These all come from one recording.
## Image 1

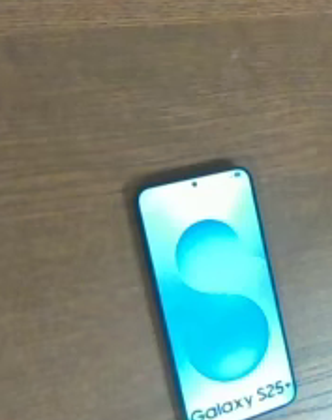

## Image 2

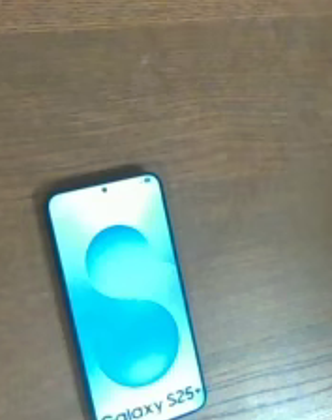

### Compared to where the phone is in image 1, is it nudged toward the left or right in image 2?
left

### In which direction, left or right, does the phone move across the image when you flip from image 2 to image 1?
right

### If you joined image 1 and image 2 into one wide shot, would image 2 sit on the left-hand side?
no

